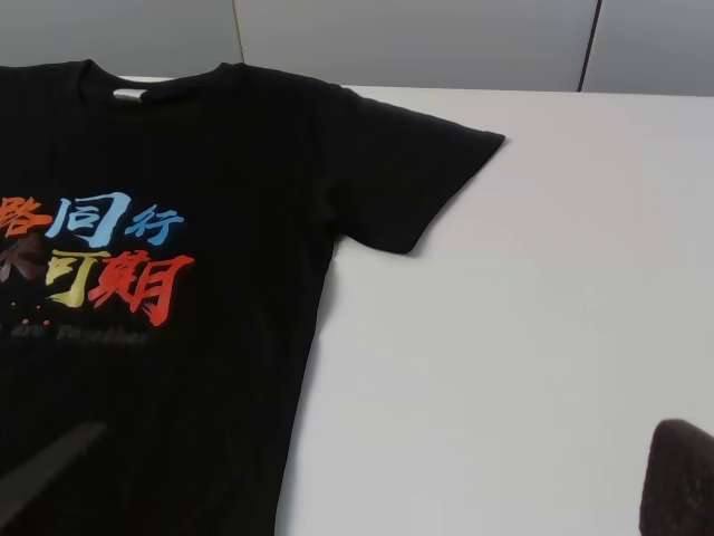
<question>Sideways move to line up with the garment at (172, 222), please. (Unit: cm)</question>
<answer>Left: 14.8 cm</answer>
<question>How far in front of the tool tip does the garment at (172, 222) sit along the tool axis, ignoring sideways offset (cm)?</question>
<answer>Approximately 41.2 cm</answer>
